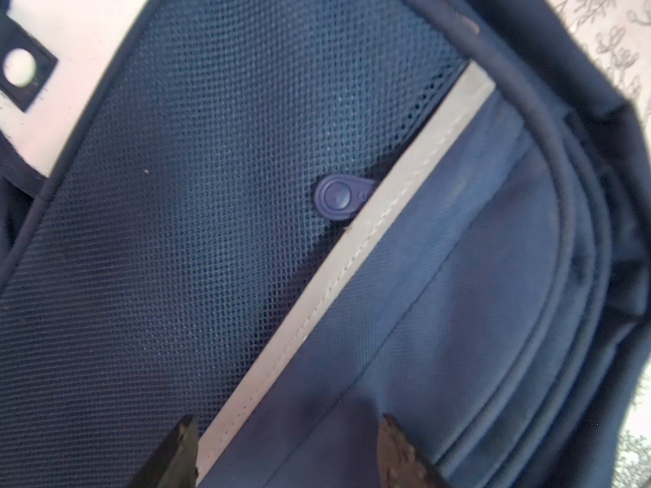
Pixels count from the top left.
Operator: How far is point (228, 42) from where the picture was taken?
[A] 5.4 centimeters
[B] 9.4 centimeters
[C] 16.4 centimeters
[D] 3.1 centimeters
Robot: [B] 9.4 centimeters
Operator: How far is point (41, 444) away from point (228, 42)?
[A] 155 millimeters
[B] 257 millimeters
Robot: [A] 155 millimeters
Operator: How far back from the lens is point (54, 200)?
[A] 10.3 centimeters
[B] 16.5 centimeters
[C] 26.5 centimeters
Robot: [A] 10.3 centimeters
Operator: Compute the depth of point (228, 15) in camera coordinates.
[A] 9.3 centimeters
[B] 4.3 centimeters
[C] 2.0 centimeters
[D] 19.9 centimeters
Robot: [A] 9.3 centimeters
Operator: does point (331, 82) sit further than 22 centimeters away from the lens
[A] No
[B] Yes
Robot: [A] No
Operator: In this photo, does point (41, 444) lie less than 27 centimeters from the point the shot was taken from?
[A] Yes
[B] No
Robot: [A] Yes
